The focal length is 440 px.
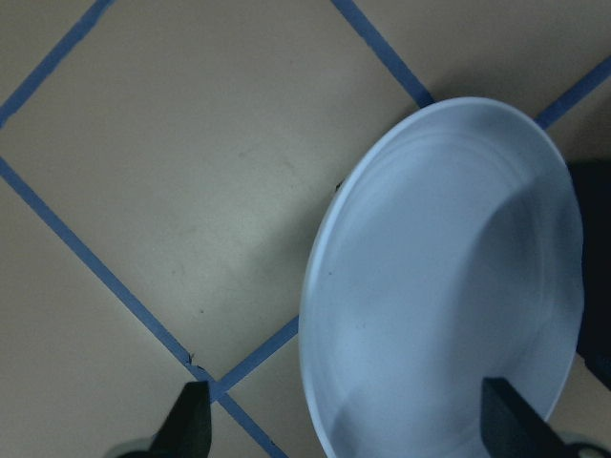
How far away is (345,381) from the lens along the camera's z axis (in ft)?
0.795

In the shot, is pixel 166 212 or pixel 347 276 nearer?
pixel 347 276

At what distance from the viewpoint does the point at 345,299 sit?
9.65 inches

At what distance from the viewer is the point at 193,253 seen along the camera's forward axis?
0.292 meters

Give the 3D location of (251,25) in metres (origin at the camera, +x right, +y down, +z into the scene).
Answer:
(-0.034, -0.123, 0.264)

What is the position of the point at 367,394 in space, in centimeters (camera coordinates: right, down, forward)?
(3.3, 9.3, 25.0)

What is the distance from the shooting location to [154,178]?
0.284 metres

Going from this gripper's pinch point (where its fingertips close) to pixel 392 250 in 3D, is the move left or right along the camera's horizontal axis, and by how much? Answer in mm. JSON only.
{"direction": "right", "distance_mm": 37}

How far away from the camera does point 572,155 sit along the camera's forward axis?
26.6cm

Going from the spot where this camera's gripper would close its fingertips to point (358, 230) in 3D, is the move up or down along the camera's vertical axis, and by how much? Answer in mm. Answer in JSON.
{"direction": "up", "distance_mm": 58}

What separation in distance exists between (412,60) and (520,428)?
0.211 metres

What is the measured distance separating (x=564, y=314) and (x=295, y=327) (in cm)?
16.4

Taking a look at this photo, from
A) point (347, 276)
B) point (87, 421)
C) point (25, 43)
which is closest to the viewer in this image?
point (347, 276)

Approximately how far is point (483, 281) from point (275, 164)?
14.7 centimetres

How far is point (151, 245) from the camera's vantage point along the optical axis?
29.3 cm

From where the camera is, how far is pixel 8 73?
0.278 m

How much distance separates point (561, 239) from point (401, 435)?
0.477 feet

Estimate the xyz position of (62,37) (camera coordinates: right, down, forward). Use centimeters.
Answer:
(-15.1, -11.9, 27.2)

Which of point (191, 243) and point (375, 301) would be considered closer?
point (375, 301)

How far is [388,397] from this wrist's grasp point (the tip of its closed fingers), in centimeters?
11.0

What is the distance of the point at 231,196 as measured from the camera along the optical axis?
28.3 cm

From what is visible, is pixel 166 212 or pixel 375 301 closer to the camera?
pixel 375 301

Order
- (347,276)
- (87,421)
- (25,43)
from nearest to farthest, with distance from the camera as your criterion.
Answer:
(347,276) < (25,43) < (87,421)

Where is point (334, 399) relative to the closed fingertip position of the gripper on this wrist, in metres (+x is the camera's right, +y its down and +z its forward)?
(0.002, 0.031, 0.073)

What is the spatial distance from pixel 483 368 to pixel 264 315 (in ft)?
0.470

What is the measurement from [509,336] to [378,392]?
0.091 meters

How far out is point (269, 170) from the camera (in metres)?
0.279
